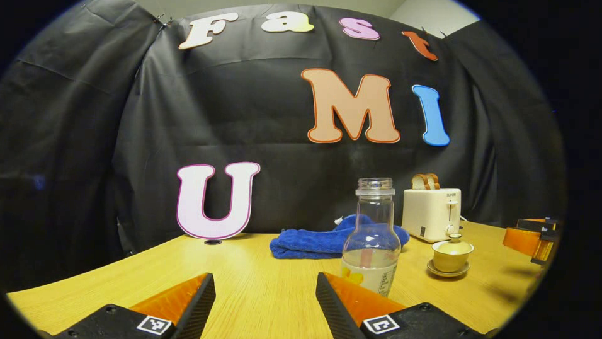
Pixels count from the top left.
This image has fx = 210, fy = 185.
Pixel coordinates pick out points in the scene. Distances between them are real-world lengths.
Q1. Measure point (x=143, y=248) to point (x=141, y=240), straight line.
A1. 0.04 m

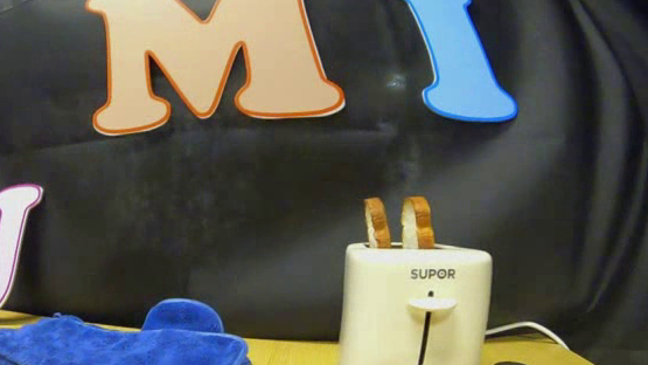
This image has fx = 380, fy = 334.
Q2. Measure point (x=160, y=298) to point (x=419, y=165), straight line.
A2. 0.47 m

